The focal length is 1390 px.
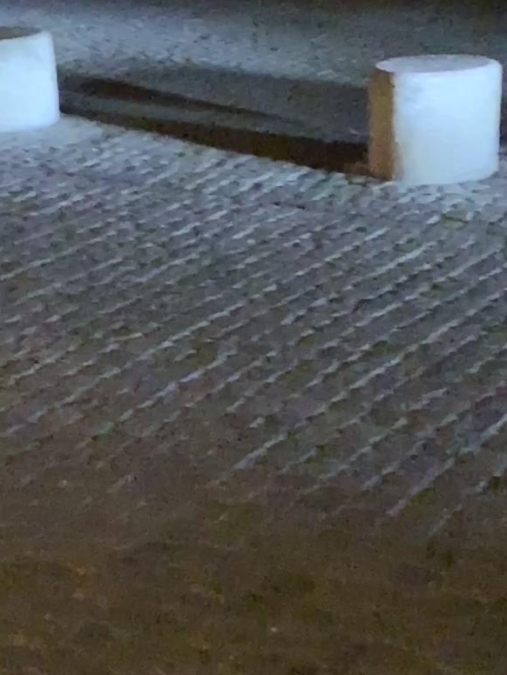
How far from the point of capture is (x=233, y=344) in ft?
12.6

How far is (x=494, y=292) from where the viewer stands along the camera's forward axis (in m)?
4.23

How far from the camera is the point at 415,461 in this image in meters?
3.14

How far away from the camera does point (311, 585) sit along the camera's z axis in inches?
105

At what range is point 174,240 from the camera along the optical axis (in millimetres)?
4797

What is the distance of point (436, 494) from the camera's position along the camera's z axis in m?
2.99

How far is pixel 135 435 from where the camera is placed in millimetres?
3293

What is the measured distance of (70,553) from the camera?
110 inches
